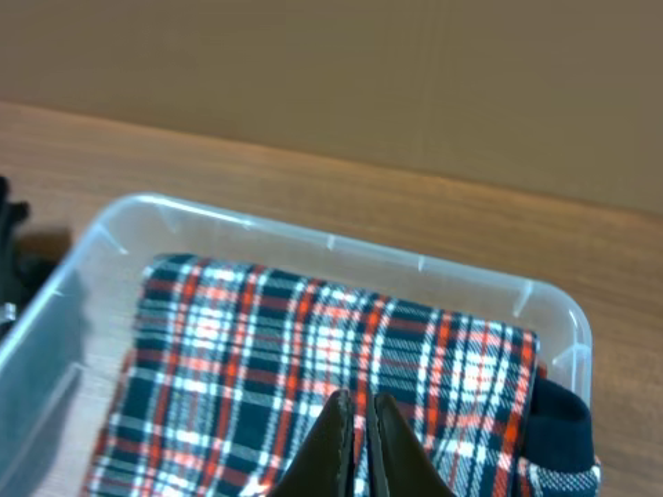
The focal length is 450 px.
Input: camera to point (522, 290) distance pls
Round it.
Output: 22 centimeters
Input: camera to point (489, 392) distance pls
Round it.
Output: 22 centimeters
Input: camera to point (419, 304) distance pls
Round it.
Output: 26 centimeters
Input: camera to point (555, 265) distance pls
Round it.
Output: 38 centimeters
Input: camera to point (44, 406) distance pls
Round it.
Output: 27 centimeters
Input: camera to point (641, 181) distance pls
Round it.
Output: 37 centimeters
